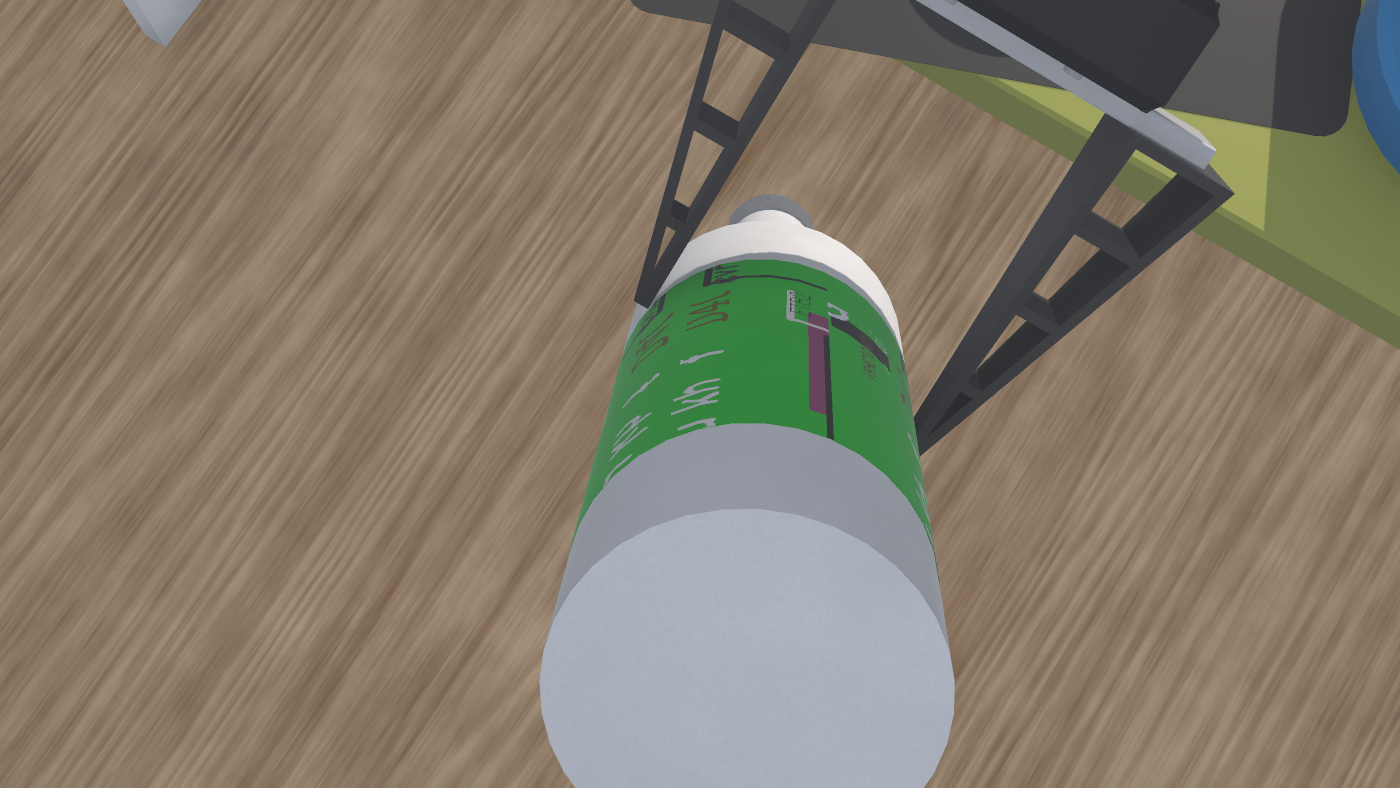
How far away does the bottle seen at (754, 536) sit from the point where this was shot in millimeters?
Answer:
319
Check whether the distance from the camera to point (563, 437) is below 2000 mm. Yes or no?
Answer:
yes
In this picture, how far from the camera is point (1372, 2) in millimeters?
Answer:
702
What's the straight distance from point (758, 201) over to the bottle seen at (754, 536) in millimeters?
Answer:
294
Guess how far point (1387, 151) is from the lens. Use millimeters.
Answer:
700
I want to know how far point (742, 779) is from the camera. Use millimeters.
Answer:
337
